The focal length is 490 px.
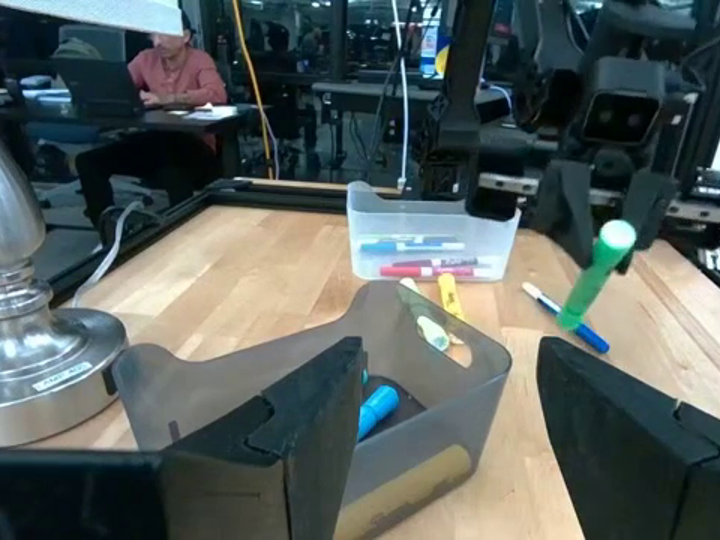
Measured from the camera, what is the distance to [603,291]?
1.734 feet

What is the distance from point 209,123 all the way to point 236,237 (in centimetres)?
138.0

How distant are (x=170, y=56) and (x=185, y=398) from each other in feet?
7.850

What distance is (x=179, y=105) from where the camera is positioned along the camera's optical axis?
2116 millimetres

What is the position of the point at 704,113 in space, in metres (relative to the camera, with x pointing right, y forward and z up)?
(0.459, 0.609, 0.210)

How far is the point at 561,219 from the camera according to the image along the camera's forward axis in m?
0.325

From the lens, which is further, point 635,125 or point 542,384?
point 635,125

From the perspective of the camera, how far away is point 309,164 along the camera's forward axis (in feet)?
11.472

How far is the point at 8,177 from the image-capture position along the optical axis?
302 mm

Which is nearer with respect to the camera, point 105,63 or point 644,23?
point 644,23

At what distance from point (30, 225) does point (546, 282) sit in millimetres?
484

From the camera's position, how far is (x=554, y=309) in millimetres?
479

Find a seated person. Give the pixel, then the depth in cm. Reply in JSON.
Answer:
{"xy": [170, 68], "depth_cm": 230.9}

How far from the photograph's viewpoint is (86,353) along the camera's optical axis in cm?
35.2

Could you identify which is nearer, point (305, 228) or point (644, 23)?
point (644, 23)

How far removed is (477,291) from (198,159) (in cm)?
194.6

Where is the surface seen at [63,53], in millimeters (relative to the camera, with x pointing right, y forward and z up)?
(-1515, 2606, 1112)

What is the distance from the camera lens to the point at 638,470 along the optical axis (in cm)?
6.4
